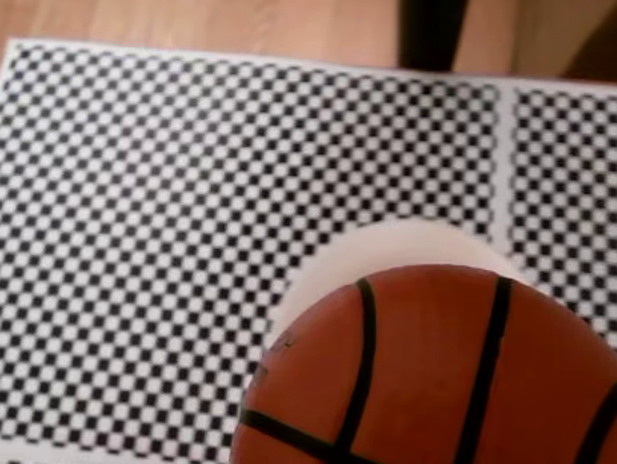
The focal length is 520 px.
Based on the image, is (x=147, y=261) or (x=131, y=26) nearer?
(x=147, y=261)

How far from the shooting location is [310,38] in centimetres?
76.2

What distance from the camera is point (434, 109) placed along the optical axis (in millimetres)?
263

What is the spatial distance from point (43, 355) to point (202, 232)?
92mm

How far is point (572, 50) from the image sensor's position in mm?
522

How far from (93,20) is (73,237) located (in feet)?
2.114

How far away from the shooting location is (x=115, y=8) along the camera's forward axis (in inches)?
31.34

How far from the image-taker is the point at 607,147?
0.823 feet

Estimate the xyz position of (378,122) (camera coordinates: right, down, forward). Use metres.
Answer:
(0.035, -0.056, 0.265)

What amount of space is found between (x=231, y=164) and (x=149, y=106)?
0.176ft

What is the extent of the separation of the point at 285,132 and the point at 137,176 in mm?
77

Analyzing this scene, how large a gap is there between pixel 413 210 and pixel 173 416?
14.8 cm

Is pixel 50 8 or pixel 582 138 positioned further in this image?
pixel 50 8

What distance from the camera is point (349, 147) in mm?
264

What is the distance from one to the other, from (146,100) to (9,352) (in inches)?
5.40

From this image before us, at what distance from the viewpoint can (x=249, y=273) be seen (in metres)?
0.262

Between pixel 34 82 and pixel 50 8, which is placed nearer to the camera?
pixel 34 82

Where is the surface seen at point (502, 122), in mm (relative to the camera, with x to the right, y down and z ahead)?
(99, -56, 258)

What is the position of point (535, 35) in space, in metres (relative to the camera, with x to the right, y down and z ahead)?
(0.295, -0.256, 0.648)

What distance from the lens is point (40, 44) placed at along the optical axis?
0.961 ft

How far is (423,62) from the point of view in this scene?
26.4cm
